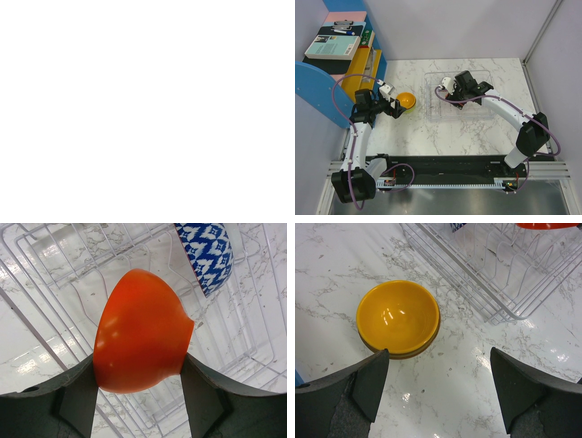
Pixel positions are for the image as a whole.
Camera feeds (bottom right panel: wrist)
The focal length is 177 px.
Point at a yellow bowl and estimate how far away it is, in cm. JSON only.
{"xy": [398, 317], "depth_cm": 27.3}
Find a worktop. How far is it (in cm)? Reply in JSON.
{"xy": [331, 281], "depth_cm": 34.9}
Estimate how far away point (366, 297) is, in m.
0.24
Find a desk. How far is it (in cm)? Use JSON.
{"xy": [465, 393], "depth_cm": 31.8}
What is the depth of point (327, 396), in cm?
6.9
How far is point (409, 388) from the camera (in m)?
0.31
